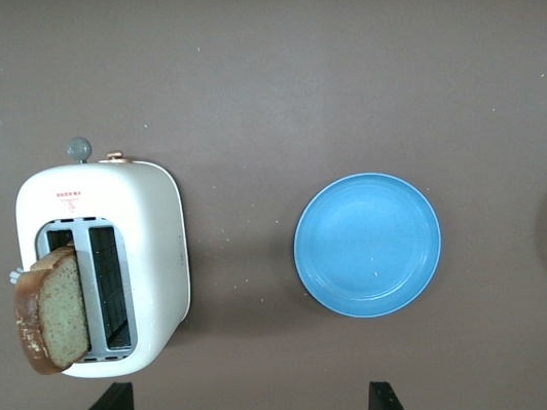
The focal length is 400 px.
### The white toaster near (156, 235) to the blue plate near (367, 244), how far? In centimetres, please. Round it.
Roughly 28 centimetres.

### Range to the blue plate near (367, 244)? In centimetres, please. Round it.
Roughly 55 centimetres.

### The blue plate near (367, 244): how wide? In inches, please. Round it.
Probably around 8 inches.

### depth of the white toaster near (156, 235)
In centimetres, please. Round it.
Roughly 42 centimetres from the viewpoint.

